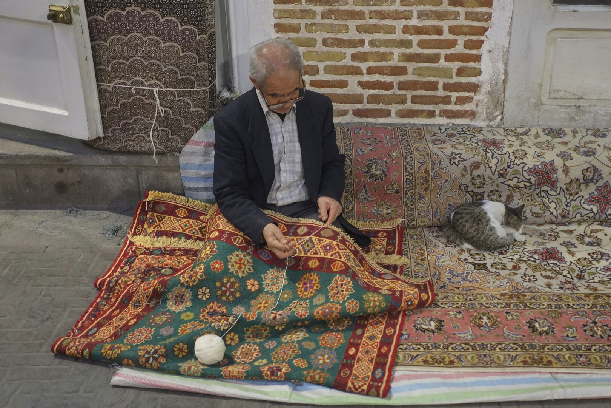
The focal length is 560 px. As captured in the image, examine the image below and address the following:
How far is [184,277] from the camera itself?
3.10m

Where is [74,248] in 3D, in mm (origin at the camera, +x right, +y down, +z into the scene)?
(-1611, 306, 3926)

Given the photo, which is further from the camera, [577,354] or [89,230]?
[89,230]

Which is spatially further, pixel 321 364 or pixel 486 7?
pixel 486 7

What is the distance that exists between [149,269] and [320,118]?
141cm

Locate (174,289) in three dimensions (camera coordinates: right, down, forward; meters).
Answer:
(-0.73, 0.48, 3.14)

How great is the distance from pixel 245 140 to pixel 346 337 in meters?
1.22

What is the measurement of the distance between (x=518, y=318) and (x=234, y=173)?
1773mm

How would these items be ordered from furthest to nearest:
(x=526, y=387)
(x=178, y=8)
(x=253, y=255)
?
(x=178, y=8)
(x=253, y=255)
(x=526, y=387)

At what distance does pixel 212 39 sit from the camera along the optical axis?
4.07 metres

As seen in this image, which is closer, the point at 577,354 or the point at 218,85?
the point at 577,354

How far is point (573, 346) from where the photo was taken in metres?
2.87

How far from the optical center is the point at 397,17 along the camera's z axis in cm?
416

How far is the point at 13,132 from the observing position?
182 inches

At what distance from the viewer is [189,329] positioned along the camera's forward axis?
298 cm

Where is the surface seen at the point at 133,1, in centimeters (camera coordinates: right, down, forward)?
(-118, -139, 386)

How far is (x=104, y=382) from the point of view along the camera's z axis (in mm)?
2799

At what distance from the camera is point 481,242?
3.72 metres

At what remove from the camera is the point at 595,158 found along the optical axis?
3.97m

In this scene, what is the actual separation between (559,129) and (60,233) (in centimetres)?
377

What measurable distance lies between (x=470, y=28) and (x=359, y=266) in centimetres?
209

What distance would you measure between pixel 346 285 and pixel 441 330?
0.56m

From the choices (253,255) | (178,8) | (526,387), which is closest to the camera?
(526,387)
